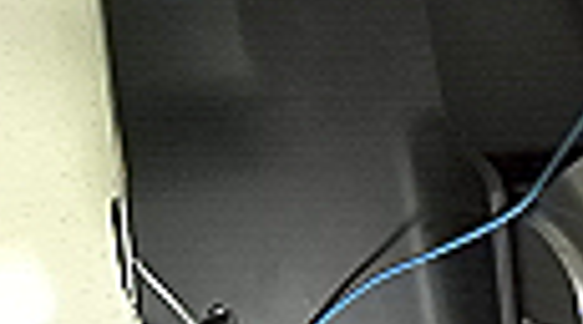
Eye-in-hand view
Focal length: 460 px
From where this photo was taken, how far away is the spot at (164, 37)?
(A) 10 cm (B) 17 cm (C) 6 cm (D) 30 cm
D
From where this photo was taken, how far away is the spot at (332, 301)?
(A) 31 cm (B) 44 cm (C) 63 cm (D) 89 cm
A
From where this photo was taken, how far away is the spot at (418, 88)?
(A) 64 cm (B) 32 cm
B
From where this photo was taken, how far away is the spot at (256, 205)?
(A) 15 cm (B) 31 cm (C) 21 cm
B
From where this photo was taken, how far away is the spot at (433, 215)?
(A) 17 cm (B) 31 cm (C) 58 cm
B
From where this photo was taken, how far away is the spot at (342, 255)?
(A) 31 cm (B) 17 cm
A
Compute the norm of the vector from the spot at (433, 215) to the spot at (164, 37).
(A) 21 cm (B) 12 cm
A
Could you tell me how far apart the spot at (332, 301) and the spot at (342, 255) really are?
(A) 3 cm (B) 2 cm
A
